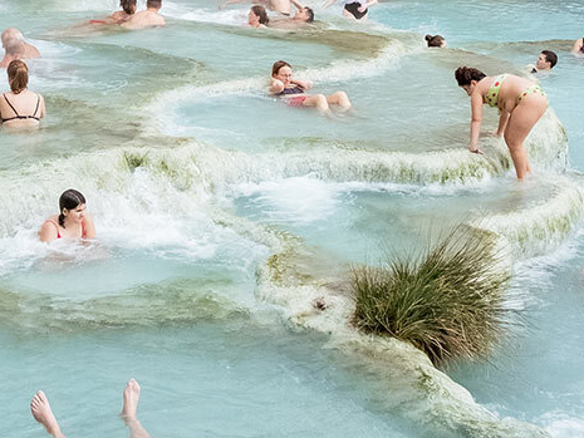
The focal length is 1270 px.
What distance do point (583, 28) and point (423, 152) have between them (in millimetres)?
8510

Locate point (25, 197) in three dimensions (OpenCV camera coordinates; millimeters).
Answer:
(-1807, -144, 8498)

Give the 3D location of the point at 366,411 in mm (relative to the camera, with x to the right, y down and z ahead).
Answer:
(377, 987, 6614)

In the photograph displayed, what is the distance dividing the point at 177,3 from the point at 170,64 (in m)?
4.76

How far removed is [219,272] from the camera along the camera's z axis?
26.7ft

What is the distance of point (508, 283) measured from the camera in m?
8.45

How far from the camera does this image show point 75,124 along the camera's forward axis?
10.0 metres

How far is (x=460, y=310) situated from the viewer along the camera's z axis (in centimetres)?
752

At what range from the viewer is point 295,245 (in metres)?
8.54

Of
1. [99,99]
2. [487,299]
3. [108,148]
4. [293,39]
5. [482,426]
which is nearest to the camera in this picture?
[482,426]

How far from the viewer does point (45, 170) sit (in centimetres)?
880

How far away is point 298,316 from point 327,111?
4.14 m

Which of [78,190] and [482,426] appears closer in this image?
[482,426]

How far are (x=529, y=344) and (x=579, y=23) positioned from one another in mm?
11087

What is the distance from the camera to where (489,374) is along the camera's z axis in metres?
7.49

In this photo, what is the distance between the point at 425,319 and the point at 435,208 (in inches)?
93.1

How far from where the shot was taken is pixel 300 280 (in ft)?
25.9

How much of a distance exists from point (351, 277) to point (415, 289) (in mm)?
712

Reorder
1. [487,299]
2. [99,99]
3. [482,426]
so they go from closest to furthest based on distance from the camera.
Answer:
[482,426] → [487,299] → [99,99]

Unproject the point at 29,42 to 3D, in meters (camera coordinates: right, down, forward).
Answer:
(-2.77, -1.87, 13.17)

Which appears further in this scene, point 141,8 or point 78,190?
point 141,8

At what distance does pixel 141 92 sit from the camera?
443 inches

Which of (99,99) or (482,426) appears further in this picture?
(99,99)
